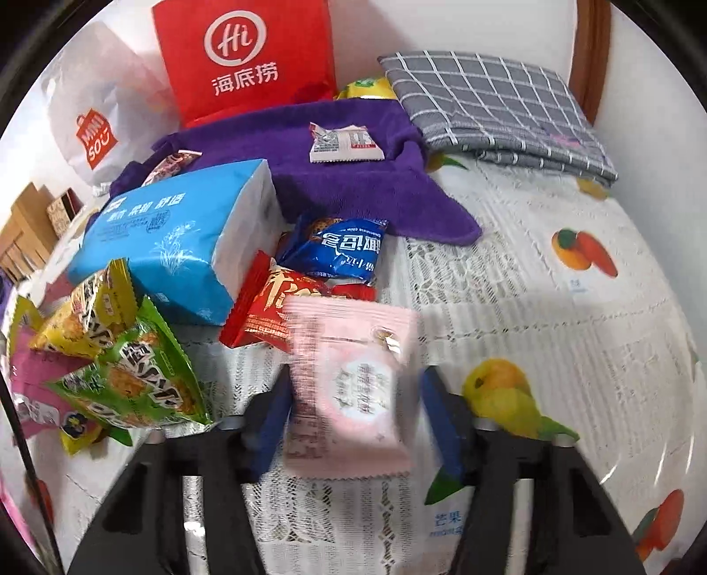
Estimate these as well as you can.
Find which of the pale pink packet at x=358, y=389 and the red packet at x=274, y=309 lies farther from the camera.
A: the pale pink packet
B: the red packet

B

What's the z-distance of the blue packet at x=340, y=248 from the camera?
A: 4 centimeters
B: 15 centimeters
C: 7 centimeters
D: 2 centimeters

B

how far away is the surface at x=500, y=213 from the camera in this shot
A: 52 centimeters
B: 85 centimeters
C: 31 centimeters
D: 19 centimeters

D

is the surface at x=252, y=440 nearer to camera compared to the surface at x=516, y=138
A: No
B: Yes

B

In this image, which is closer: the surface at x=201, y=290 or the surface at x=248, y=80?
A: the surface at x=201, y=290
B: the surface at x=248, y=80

A

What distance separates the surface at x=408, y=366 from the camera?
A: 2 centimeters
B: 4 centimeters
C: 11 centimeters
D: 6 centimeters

C

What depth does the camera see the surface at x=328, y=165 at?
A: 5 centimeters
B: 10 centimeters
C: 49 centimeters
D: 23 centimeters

D

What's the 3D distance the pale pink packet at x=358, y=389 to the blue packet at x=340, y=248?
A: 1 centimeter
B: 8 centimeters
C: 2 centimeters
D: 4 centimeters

B

